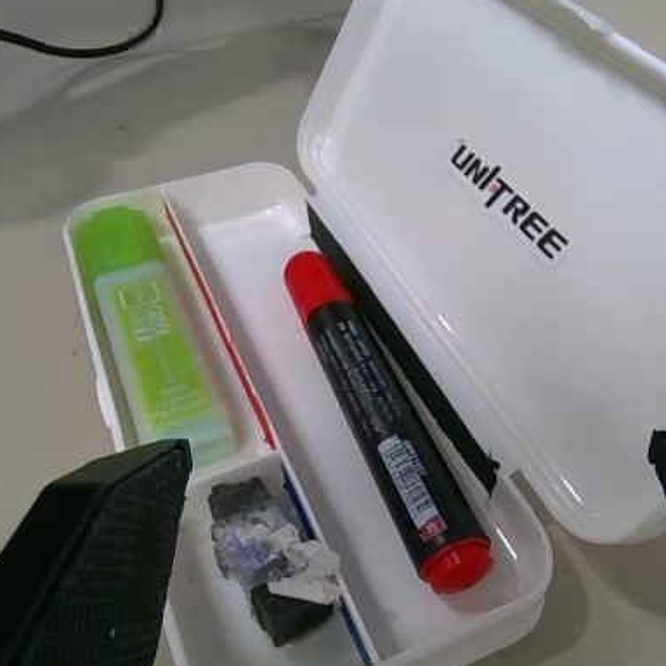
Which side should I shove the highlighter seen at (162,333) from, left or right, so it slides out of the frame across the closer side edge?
Right.
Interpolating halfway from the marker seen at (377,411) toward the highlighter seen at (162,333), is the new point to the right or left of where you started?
Left.
